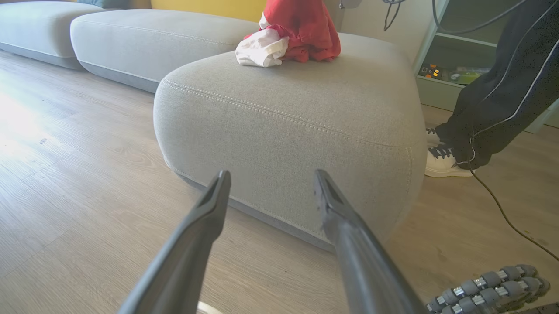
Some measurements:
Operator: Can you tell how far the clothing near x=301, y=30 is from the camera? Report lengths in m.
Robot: 0.435 m.
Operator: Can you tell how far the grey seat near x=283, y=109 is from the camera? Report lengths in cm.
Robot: 36.6 cm.
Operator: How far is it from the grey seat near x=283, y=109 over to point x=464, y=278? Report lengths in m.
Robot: 0.617 m.
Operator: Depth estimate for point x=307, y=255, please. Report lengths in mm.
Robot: 521 mm.
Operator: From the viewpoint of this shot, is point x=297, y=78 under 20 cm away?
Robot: No.
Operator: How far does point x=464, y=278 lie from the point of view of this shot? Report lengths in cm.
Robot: 50.7 cm.
